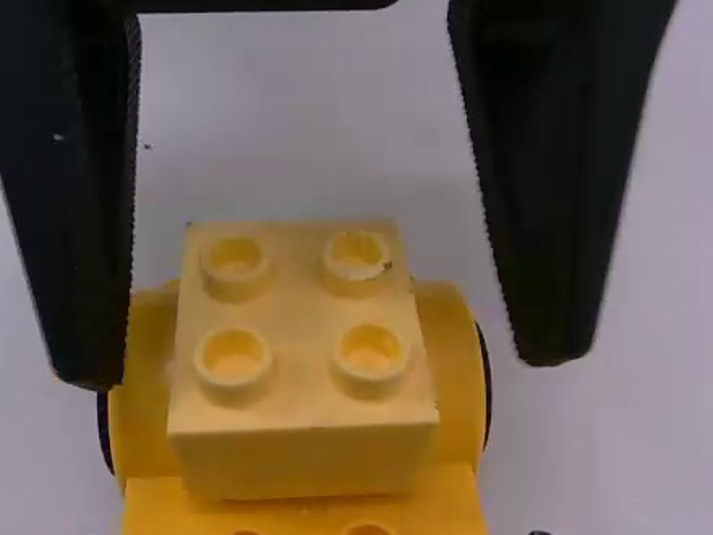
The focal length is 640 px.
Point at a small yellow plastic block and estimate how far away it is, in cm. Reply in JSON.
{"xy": [302, 388], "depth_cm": 7.8}
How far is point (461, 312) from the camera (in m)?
0.100
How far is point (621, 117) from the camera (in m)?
0.069
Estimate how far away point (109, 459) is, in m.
0.101
